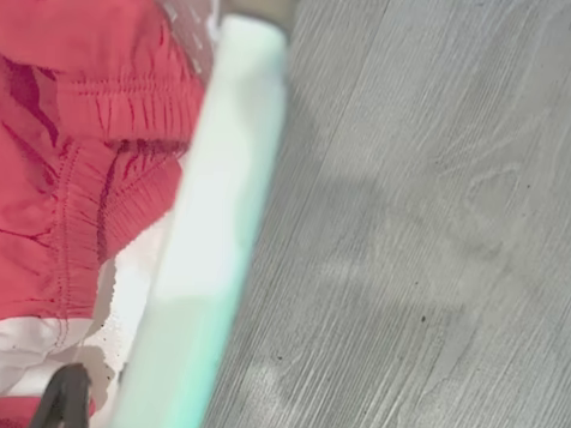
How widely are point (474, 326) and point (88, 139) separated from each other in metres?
0.343

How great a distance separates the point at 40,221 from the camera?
0.155m

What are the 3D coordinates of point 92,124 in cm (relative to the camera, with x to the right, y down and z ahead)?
(-5.1, -2.5, 15.6)

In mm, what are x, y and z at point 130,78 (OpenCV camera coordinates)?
(-39, -35, 152)

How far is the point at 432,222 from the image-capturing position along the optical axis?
44.1 cm

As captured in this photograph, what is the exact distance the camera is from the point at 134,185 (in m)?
0.169

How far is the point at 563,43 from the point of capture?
45.5 cm

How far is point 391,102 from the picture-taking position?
1.456 ft

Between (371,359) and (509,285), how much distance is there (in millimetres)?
99

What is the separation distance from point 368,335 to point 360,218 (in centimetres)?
8.0

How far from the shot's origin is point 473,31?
1.480 feet

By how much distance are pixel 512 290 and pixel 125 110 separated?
35.1 centimetres

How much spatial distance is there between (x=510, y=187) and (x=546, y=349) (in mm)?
108

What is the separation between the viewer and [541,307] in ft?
1.455

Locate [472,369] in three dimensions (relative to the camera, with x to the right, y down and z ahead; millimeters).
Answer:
(120, 105, 438)

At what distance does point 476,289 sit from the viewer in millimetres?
441

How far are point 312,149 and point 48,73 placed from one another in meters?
0.290

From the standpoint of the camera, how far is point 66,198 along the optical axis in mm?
158
